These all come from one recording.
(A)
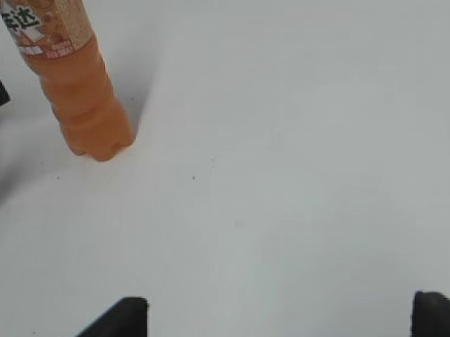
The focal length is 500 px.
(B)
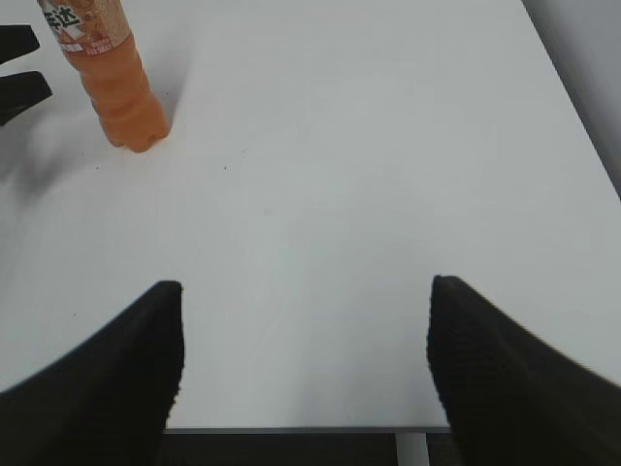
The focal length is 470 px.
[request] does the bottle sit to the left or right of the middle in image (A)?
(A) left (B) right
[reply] A
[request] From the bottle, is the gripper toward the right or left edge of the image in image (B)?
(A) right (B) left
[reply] A
